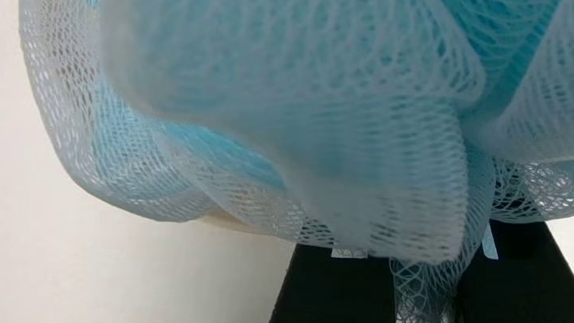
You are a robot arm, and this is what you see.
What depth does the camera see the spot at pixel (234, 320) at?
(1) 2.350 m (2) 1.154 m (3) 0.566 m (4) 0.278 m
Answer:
4
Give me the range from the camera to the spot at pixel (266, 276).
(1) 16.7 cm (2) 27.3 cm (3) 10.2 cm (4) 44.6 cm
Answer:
2
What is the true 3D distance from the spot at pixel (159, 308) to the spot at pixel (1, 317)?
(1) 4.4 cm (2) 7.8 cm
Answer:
2
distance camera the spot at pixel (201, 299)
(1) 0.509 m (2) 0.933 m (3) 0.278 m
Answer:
3
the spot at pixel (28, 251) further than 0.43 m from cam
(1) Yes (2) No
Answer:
2
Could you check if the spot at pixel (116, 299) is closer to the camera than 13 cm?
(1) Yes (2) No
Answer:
2
